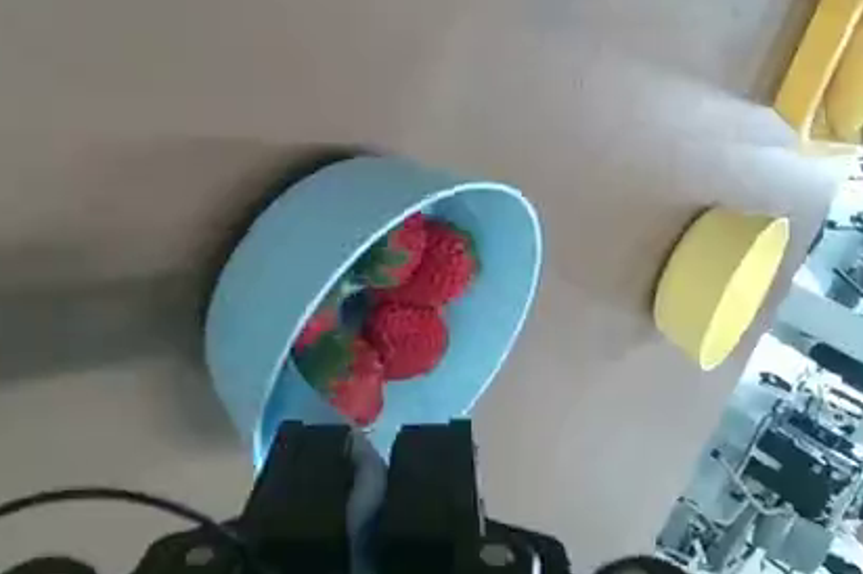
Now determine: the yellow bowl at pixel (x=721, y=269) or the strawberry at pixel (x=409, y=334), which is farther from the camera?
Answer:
The yellow bowl.
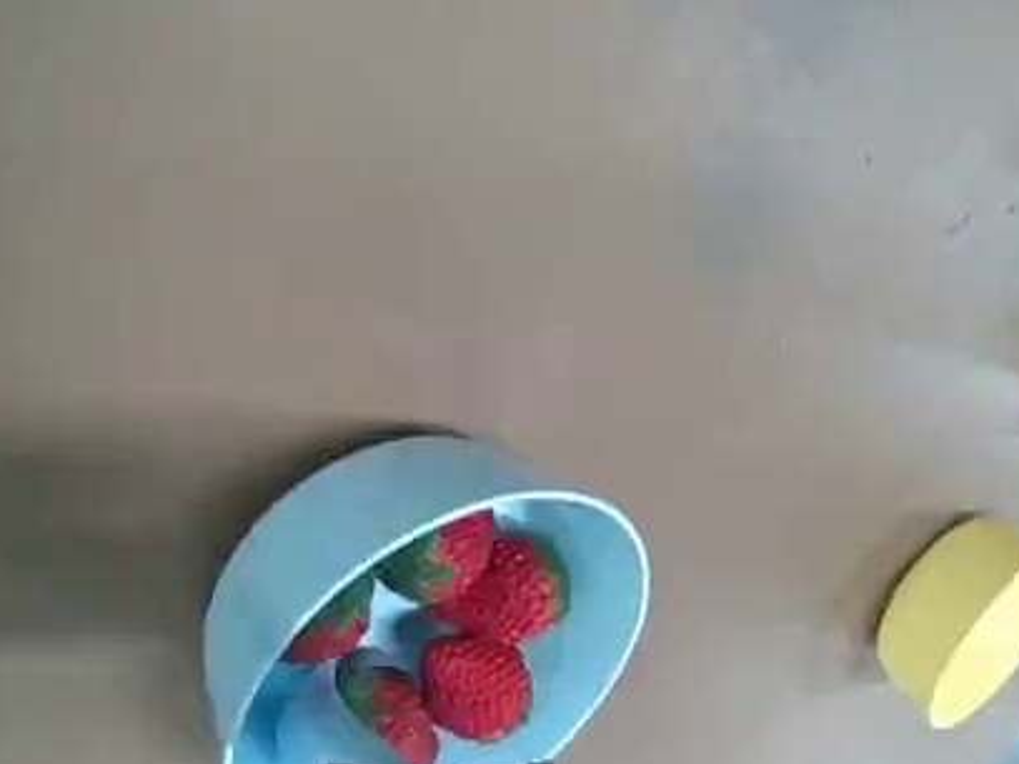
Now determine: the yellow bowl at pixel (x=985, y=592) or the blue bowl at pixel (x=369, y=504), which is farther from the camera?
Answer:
The yellow bowl.
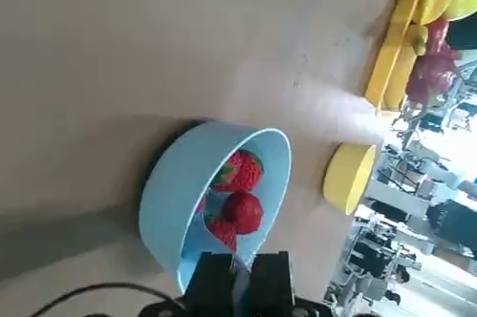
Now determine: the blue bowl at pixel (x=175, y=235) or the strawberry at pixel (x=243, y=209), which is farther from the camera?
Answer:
The strawberry.
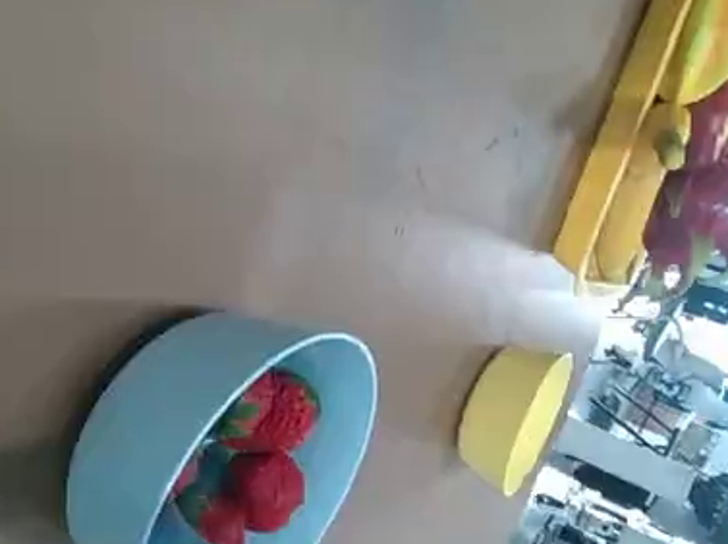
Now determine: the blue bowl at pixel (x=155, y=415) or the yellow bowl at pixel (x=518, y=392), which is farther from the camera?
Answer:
The yellow bowl.
